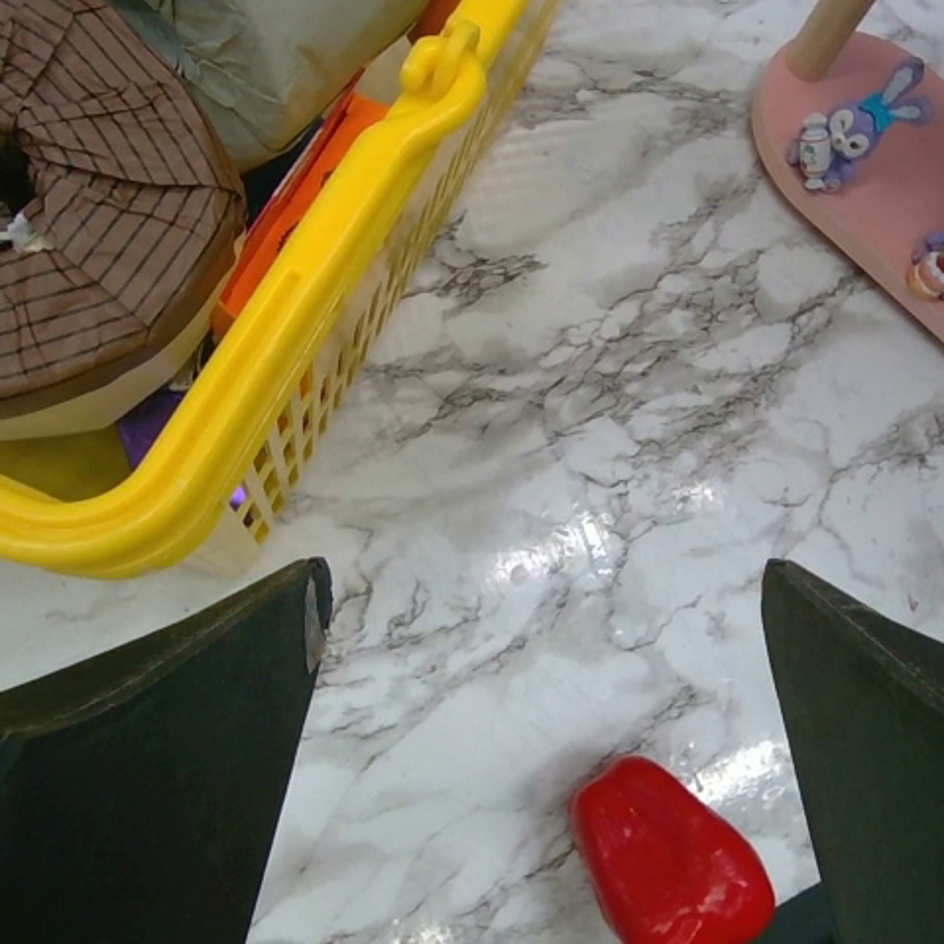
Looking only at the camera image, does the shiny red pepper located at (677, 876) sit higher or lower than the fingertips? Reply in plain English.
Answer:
The shiny red pepper located at (677, 876) is lower in the camera image.
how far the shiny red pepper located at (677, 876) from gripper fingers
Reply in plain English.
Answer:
The shiny red pepper located at (677, 876) is located 9.3 inches from the end effector's fingertips.
